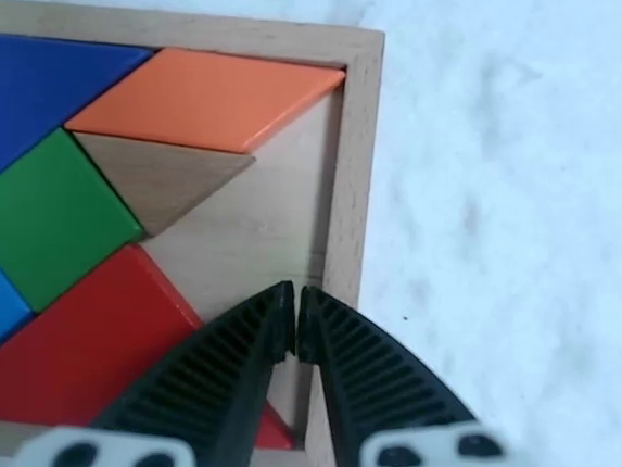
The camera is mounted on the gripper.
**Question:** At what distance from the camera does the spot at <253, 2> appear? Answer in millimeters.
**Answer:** approximately 145 millimetres

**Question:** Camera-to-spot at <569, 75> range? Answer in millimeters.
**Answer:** approximately 146 millimetres

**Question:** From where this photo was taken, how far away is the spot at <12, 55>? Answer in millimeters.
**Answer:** approximately 140 millimetres

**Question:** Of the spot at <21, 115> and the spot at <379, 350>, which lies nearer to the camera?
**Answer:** the spot at <379, 350>

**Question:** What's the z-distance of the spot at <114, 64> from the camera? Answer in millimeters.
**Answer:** approximately 139 millimetres

